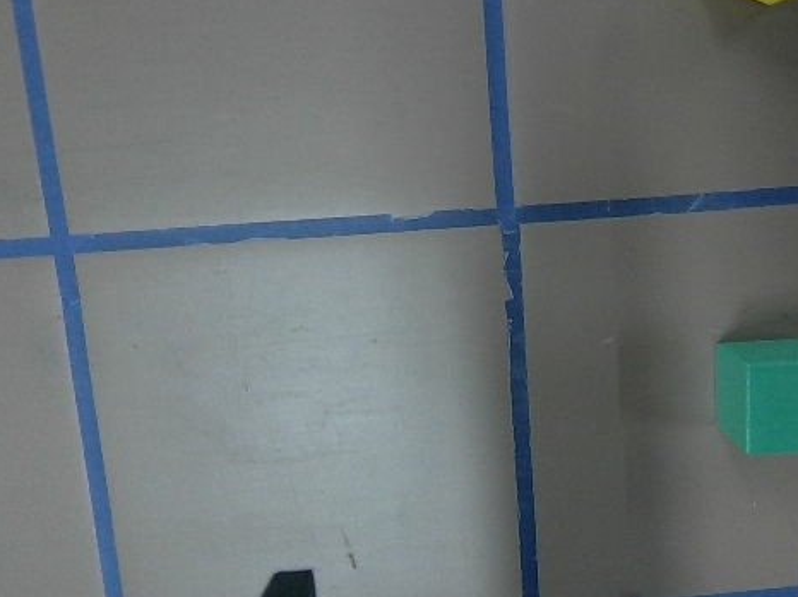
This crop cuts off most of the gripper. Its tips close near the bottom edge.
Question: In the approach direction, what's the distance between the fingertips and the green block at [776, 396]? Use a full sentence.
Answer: For the fingertips to be even with the green block at [776, 396], the arm must advance 24.4 centimeters.

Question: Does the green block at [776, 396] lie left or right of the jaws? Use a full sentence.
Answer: To grasp the green block at [776, 396], the jaws have to slide right.

